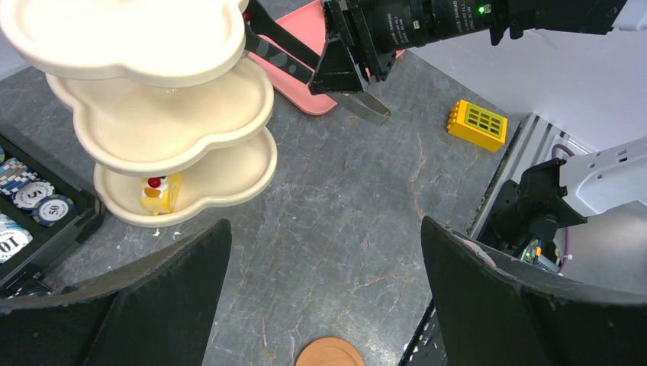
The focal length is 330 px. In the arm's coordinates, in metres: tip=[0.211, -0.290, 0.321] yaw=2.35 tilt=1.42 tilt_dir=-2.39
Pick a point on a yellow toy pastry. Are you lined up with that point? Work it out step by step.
Yellow toy pastry: pixel (160, 187)
Going straight down, the gripper lands at: (283, 323)
Gap right in the image ≈ -0.166 m
Gap up in the image ≈ 0.149 m
Image right, in the arm's axes = (cos(yaw), sin(yaw)) = (cos(2.35), sin(2.35)) = (-0.703, 0.711)
Image up, in the arm's axes = (-sin(yaw), cos(yaw)) = (-0.711, -0.703)
Move = gap right · image right + gap up · image up = -0.166 · (-0.703, 0.711) + 0.149 · (-0.711, -0.703) = (0.011, -0.223) m
Target = tip + move = (0.211, -0.290) + (0.011, -0.223) = (0.222, -0.513) m
Length of the move = √(0.011² + (-0.223)²) = 0.223 m
Lined up (within 0.02 m)? 0.223 ≥ 0.02, so no
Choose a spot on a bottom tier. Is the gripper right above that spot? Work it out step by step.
Bottom tier: pixel (225, 179)
Going straight down, the gripper lands at: (283, 323)
Gap right in the image ≈ -0.097 m
Gap up in the image ≈ 0.191 m
Image right, in the arm's axes = (cos(yaw), sin(yaw)) = (cos(2.35), sin(2.35)) = (-0.703, 0.711)
Image up, in the arm's axes = (-sin(yaw), cos(yaw)) = (-0.711, -0.703)
Move = gap right · image right + gap up · image up = -0.097 · (-0.703, 0.711) + 0.191 · (-0.711, -0.703) = (-0.068, -0.203) m
Target = tip + move = (0.211, -0.290) + (-0.068, -0.203) = (0.143, -0.493) m
Length of the move = √((-0.068)² + (-0.203)²) = 0.214 m
Lined up (within 0.02 m)? 0.214 ≥ 0.02, so no
